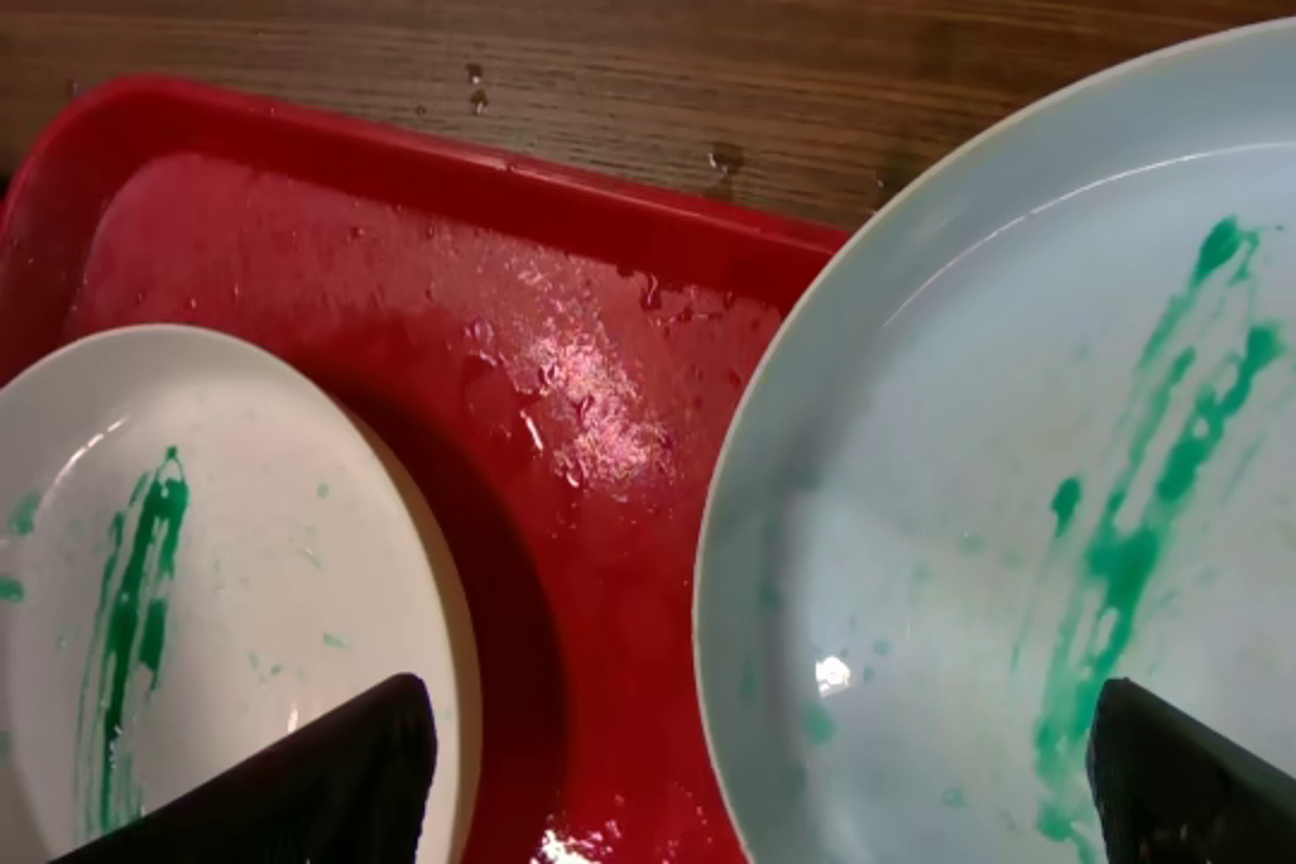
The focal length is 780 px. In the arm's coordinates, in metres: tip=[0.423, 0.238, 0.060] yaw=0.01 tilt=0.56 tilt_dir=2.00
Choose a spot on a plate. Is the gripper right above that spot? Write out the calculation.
Plate: pixel (1134, 430)
Spot straight below the gripper: (832, 634)
Error right in the image ≈ 0.052 m
Error up in the image ≈ 0.037 m
Image right, in the arm's axes = (cos(yaw), sin(yaw)) = (cos(0.01), sin(0.01)) = (1.000, 0.010)
Image up, in the arm's axes = (-sin(yaw), cos(yaw)) = (-0.010, 1.000)
Move = error right × image right + error up × image up = 0.052 × (1.000, 0.010) + 0.037 × (-0.010, 1.000) = (0.052, 0.038) m
New position = tip + move = (0.423, 0.238) + (0.052, 0.038) = (0.475, 0.276) m
Length of the move = √(0.052² + 0.038²) = 0.064 m
Lined up (within 0.02 m)? 0.064 ≥ 0.02, so no
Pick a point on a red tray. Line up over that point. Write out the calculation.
Red tray: pixel (531, 308)
Spot straight below the gripper: (832, 634)
Error right in the image ≈ -0.072 m
Error up in the image ≈ 0.069 m
Image right, in the arm's axes = (cos(yaw), sin(yaw)) = (cos(0.01), sin(0.01)) = (1.000, 0.010)
Image up, in the arm's axes = (-sin(yaw), cos(yaw)) = (-0.010, 1.000)
Move = error right × image right + error up × image up = -0.072 × (1.000, 0.010) + 0.069 × (-0.010, 1.000) = (-0.073, 0.068) m
New position = tip + move = (0.423, 0.238) + (-0.073, 0.068) = (0.350, 0.306) m
Length of the move = √((-0.073)² + 0.068²) = 0.100 m
Lined up before the move (within 0.02 m)? 0.100 ≥ 0.02, so no
